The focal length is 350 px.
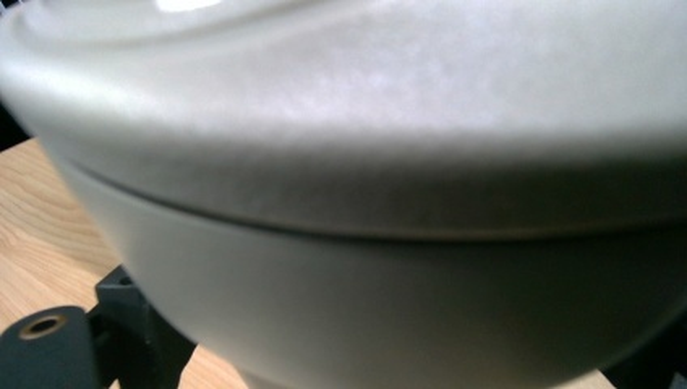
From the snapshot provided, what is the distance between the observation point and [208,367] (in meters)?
0.276

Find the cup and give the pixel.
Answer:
[365,203]

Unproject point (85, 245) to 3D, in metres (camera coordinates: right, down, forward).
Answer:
(-0.277, 0.055, 0.375)

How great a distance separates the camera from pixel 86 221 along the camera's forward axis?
403 mm

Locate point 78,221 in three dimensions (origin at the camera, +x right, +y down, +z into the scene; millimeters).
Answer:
(-305, 31, 403)

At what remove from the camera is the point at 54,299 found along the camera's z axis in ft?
1.073

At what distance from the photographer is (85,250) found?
0.370 m

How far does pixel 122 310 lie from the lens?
0.067 m

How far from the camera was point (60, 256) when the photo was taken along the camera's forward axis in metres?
0.364

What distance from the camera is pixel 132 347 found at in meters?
0.068

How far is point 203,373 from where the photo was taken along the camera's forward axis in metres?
0.272
